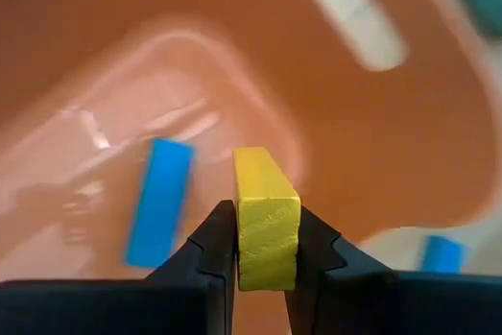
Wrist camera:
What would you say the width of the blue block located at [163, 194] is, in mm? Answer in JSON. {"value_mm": 25}
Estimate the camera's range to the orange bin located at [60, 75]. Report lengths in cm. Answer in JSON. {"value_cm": 16.7}
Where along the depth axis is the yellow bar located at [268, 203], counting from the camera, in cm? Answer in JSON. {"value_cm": 7.4}
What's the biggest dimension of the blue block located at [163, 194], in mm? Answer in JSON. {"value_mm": 74}
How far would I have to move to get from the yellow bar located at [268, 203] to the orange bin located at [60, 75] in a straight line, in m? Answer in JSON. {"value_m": 0.146}
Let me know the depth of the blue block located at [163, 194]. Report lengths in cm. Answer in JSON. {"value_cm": 18.2}
